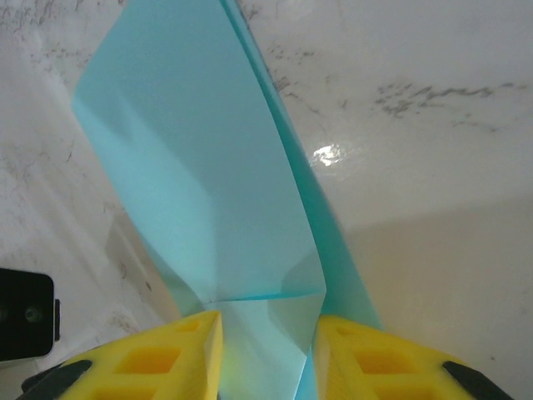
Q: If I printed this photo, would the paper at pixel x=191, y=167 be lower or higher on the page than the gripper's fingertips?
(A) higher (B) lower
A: A
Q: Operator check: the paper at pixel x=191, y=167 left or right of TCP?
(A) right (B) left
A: B
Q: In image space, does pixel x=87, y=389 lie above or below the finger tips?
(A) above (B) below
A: B
